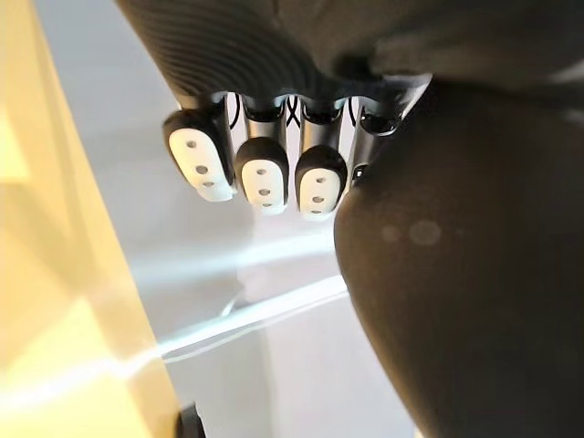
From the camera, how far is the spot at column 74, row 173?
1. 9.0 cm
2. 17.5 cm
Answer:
2. 17.5 cm
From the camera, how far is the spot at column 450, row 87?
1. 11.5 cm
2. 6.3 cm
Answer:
2. 6.3 cm
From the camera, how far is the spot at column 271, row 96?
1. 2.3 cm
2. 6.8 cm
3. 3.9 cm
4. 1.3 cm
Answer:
2. 6.8 cm
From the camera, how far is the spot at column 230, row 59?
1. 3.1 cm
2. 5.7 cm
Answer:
2. 5.7 cm
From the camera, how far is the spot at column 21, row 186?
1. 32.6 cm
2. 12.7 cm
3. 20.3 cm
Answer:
2. 12.7 cm
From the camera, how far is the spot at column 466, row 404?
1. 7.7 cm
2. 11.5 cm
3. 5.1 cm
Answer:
3. 5.1 cm
